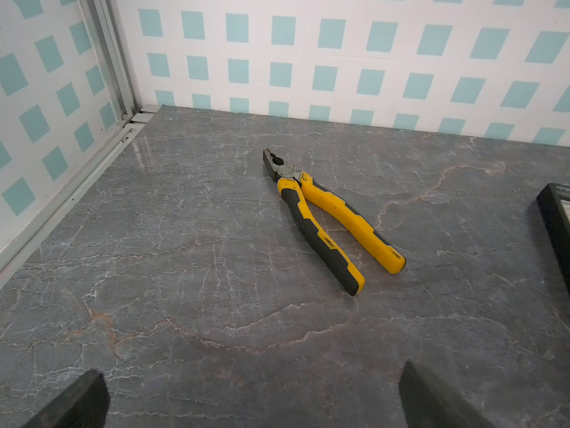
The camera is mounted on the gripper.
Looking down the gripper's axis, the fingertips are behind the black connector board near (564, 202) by 181 mm.
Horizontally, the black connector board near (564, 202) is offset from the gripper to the right.
